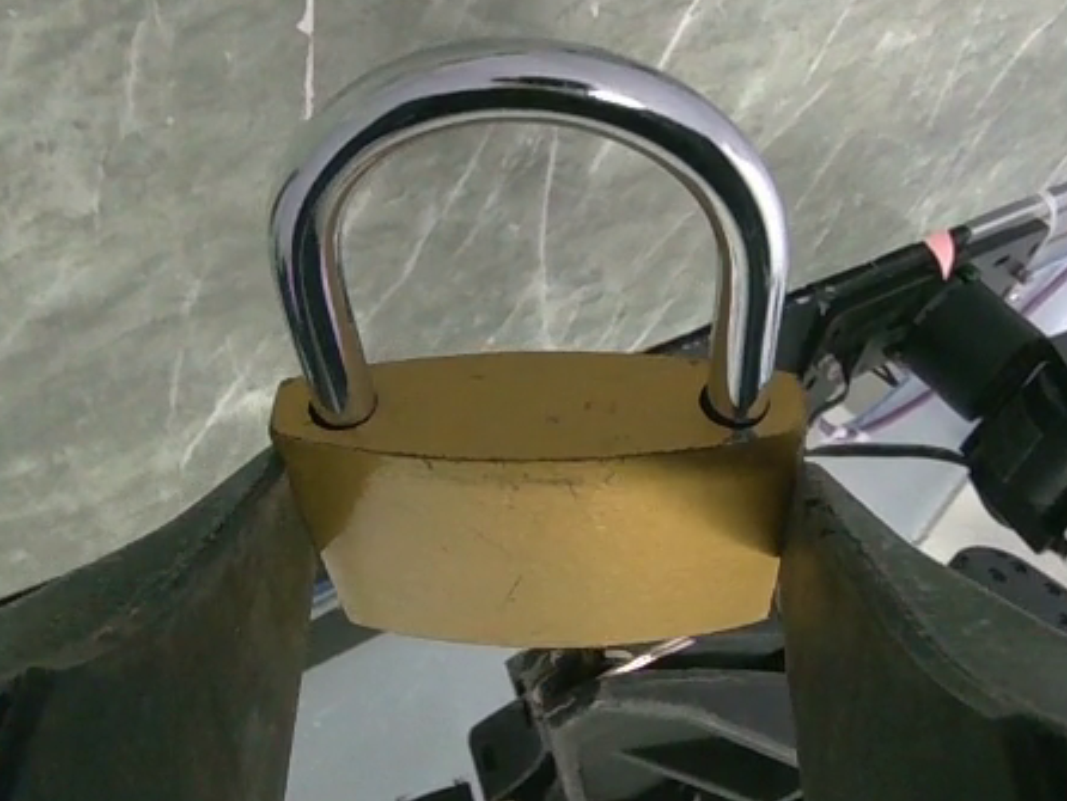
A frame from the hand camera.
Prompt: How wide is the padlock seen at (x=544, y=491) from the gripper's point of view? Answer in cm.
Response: 5.5 centimeters

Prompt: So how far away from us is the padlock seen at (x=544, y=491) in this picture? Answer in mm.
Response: 119 millimeters

